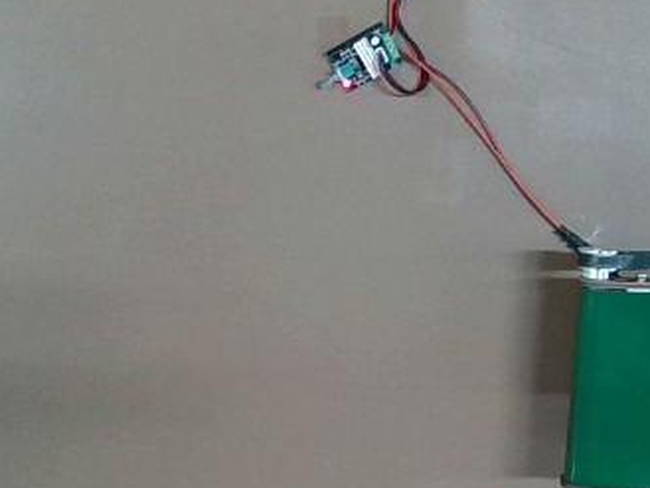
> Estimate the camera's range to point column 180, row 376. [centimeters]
~61.2 cm
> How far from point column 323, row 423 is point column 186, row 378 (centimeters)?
~11.6 cm
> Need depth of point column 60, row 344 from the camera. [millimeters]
~604 mm
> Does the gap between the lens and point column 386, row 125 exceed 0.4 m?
yes
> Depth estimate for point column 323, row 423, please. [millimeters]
~622 mm
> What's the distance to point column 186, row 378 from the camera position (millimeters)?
~613 mm
